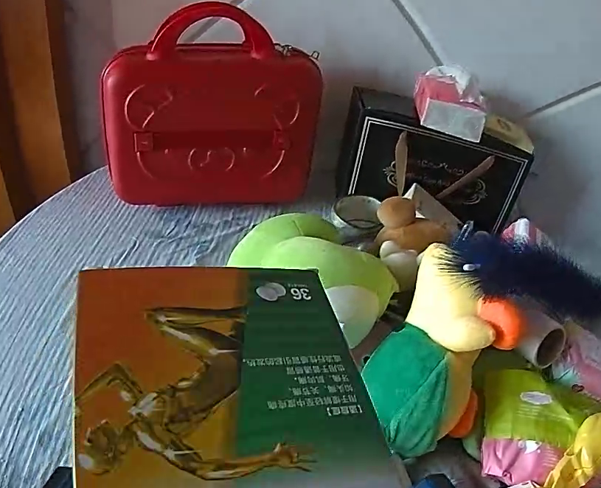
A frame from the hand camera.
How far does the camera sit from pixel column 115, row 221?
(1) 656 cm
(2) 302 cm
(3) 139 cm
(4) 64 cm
4
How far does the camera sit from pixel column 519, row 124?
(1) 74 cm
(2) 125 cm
1
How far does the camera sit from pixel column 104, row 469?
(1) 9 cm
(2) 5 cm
1
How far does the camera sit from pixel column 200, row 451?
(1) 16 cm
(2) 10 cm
2
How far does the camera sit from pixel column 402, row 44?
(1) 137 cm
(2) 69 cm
2
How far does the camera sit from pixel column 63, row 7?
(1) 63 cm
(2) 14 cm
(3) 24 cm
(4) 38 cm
1
